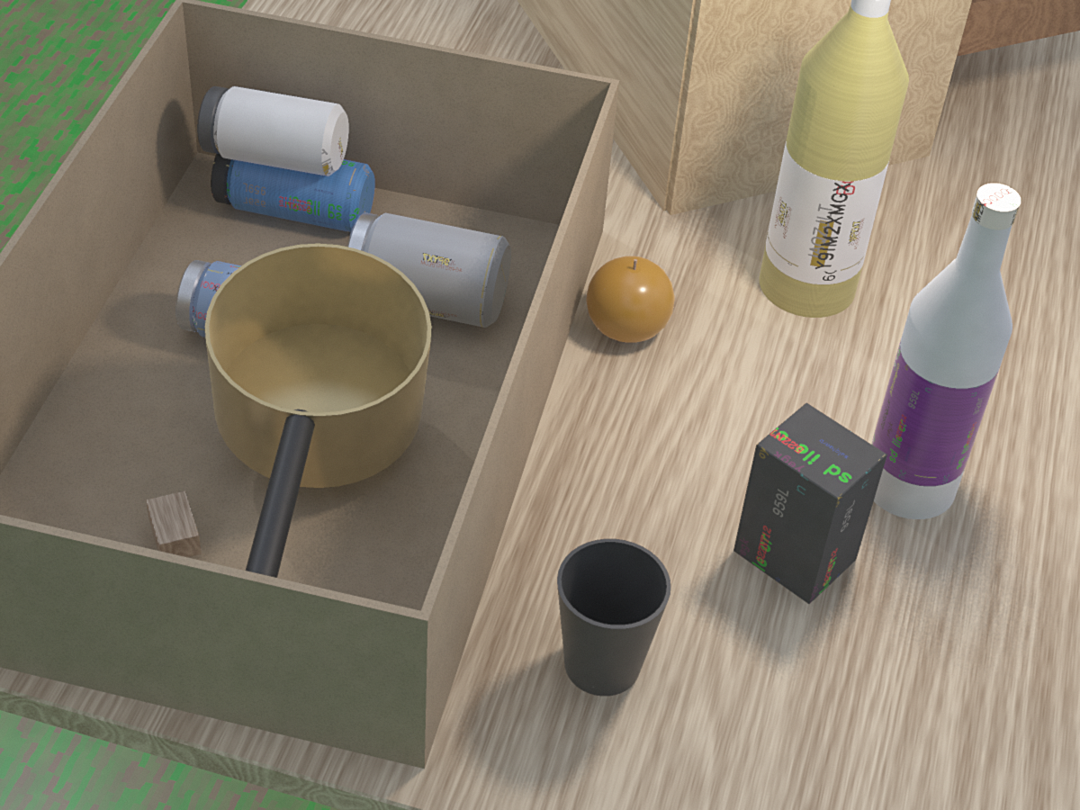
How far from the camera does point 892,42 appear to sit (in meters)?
1.42

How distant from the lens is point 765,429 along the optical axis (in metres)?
1.49

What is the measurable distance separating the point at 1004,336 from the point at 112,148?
73.8 cm

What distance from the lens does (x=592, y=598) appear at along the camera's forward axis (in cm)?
130.0

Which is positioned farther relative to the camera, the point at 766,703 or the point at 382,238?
the point at 382,238

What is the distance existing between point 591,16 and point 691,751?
0.78 m

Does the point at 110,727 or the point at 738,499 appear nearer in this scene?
the point at 110,727

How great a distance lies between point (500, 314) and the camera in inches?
61.46

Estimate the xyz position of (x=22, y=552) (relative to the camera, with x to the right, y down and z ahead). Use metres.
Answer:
(-0.340, 0.097, 1.170)

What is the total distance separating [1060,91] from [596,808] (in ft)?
3.29

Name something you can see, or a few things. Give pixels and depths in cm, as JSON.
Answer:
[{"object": "cup", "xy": [613, 598], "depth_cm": 130.2}]

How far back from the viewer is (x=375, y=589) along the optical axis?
134.3 centimetres

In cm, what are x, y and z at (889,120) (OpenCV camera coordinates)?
(28.3, -23.1, 144.2)

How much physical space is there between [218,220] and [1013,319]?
726 millimetres

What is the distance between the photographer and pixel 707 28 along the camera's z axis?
5.017 feet

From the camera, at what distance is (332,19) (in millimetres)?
1863

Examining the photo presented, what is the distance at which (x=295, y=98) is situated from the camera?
61.14 inches

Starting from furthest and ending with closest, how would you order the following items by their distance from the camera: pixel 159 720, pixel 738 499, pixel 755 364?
1. pixel 755 364
2. pixel 738 499
3. pixel 159 720
